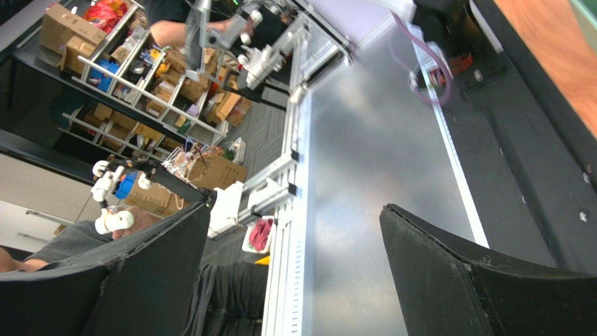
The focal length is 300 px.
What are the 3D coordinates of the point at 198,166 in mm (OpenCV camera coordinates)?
(-873, -10, 2605)

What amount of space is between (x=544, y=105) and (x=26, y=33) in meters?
4.21

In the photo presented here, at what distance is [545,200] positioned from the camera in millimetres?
355

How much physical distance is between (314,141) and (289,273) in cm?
35.2

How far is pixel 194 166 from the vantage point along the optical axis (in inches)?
101.31

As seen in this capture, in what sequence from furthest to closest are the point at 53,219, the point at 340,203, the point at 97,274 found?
the point at 53,219 → the point at 340,203 → the point at 97,274

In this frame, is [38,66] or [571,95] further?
[38,66]

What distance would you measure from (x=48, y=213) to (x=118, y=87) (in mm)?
1490

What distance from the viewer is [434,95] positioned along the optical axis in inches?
21.99

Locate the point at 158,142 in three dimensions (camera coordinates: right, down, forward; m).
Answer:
(-1.809, -0.333, 3.836)

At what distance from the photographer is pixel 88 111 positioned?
11.372 ft

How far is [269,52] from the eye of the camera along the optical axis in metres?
1.45

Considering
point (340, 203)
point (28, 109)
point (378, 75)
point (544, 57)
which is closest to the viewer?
point (544, 57)

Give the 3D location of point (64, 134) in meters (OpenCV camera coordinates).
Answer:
(-2.702, -0.385, 3.405)

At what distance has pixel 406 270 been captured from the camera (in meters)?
0.11

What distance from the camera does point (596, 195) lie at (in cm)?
32.4

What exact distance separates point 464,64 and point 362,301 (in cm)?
44.1

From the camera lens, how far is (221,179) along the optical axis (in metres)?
2.72

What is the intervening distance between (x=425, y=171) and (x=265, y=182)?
1.706 feet

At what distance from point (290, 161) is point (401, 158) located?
0.36m

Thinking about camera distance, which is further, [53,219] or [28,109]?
[28,109]

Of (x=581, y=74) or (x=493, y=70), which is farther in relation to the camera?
(x=493, y=70)

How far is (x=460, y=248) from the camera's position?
0.08 metres
